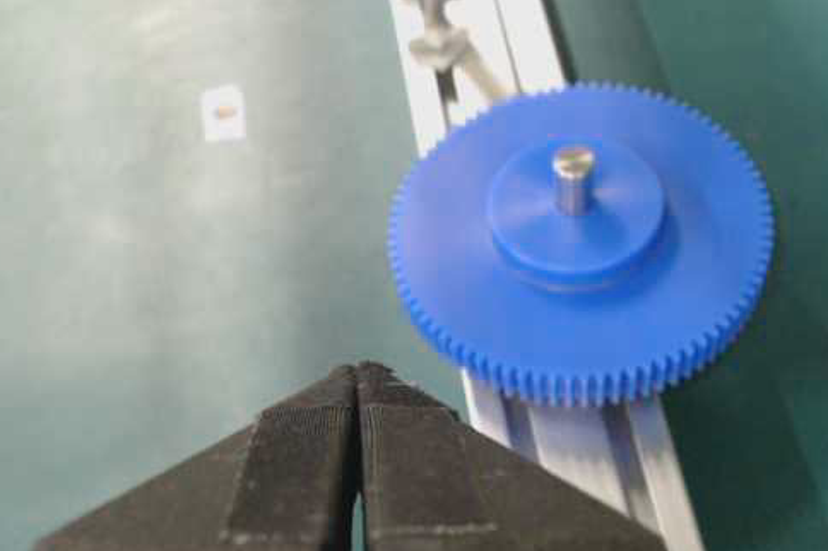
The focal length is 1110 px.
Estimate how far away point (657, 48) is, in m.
0.448
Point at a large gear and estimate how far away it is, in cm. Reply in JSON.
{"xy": [601, 305], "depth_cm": 33.2}
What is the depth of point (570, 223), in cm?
33.6
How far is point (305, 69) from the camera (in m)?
0.477
